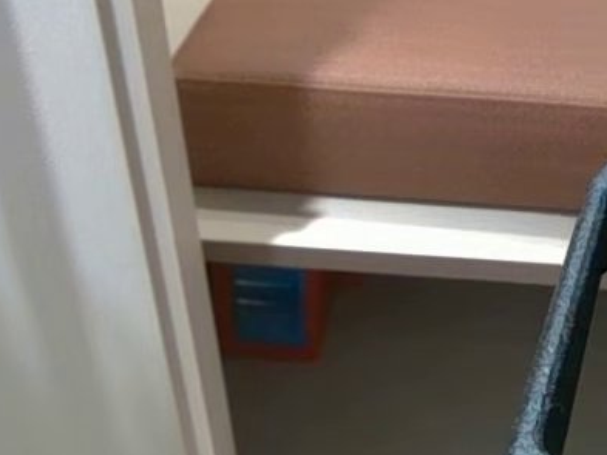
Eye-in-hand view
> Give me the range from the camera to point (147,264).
0.580 meters
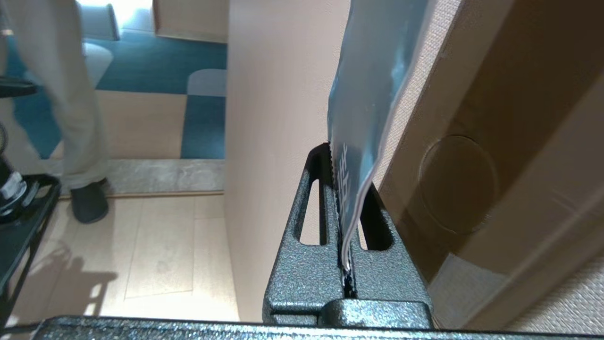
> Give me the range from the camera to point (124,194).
1.279 meters
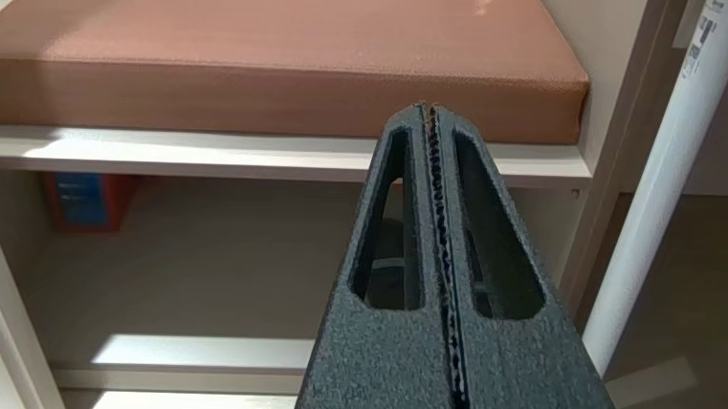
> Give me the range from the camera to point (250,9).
0.747 meters
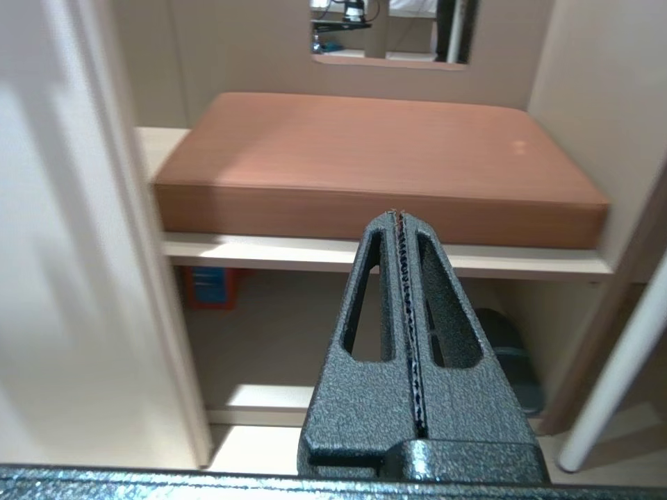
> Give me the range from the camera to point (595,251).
0.685 meters
